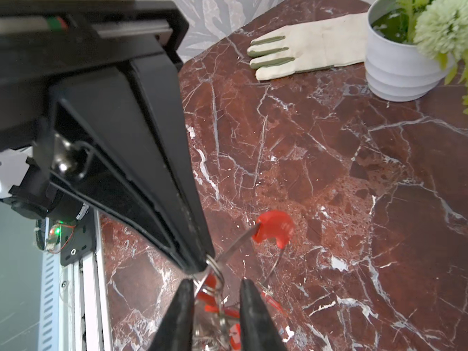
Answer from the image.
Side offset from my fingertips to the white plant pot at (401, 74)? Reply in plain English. My estimate is 268 mm right.
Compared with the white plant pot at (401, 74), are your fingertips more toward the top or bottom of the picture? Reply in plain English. The fingertips are nearer the bottom of the picture than the white plant pot at (401, 74).
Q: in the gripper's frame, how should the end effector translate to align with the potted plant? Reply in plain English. Move the gripper 236 mm right and 95 mm up.
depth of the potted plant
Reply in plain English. That's 250 mm.
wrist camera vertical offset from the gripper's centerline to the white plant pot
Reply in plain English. Around 32 mm up, I think.
